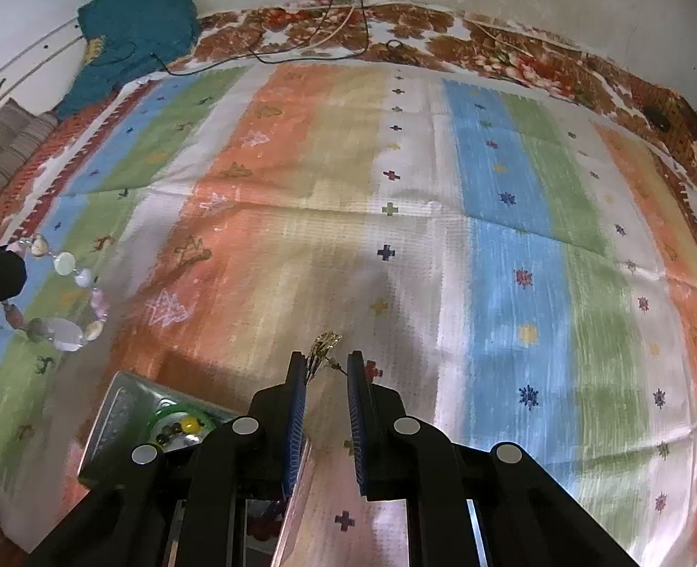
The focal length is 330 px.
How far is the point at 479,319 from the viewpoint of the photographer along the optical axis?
0.272 m

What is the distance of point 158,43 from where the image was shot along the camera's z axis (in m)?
0.595

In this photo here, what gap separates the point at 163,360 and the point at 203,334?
0.044m

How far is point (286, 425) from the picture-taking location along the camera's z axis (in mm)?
79

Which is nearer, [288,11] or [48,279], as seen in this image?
[48,279]

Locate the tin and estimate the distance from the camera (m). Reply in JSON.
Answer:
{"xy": [118, 418], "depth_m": 0.176}

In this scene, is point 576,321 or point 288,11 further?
point 288,11

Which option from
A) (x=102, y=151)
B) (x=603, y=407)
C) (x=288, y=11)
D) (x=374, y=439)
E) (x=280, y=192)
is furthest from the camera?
(x=288, y=11)

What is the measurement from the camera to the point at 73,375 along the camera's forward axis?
0.732 ft

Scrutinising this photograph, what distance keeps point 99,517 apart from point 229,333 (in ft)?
0.758

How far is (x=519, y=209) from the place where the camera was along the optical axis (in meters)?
0.344

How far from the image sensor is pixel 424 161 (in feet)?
1.250

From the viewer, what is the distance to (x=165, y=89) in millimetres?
533

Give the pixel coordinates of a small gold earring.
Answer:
[326, 341]

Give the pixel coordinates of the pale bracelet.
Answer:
(64, 330)

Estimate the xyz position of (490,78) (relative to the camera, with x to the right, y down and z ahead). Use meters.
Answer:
(0.303, -0.428, 0.550)

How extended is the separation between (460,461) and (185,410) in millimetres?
218

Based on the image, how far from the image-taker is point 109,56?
548 millimetres

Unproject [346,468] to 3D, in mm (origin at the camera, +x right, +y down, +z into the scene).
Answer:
(0, 127, 203)
